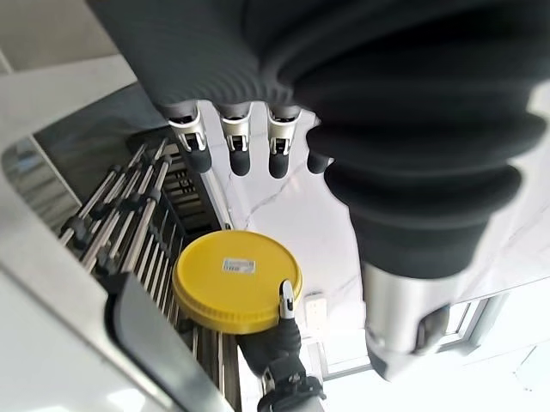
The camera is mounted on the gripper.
The point at (372, 95) has a depth from the camera of 0.051 m.
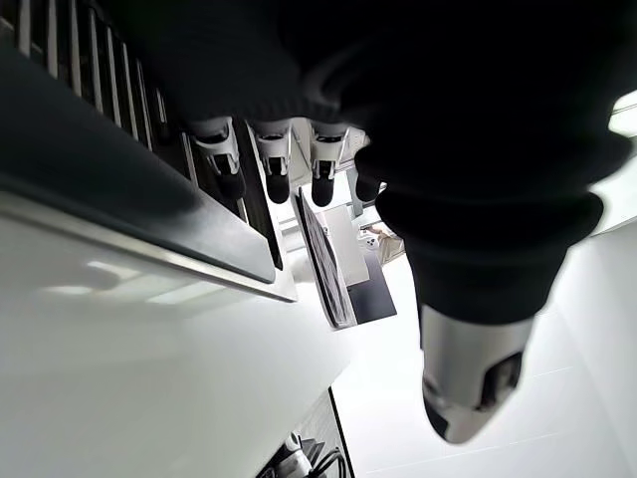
The point at (119, 370) has a depth from the camera of 0.075 m.
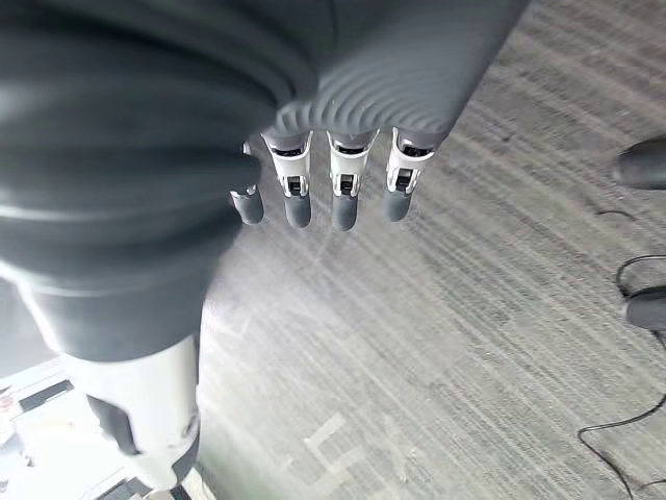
The point at (367, 419) has a depth from the camera of 0.972 m.
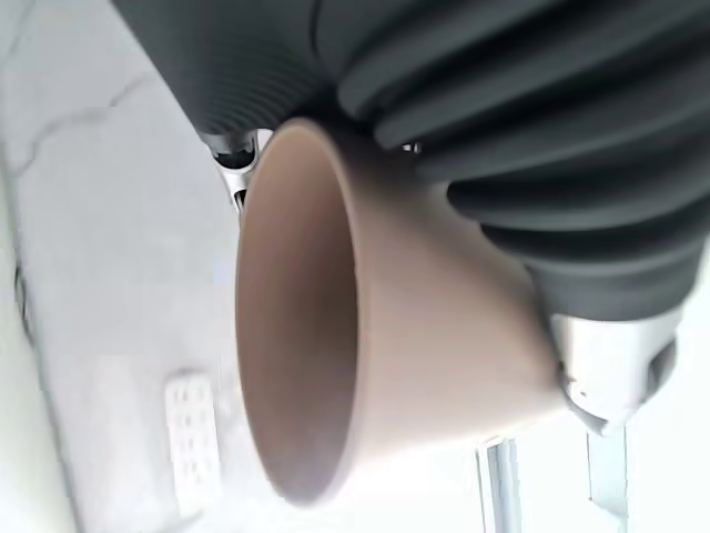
The point at (84, 401) has a depth from the camera of 0.514 m.
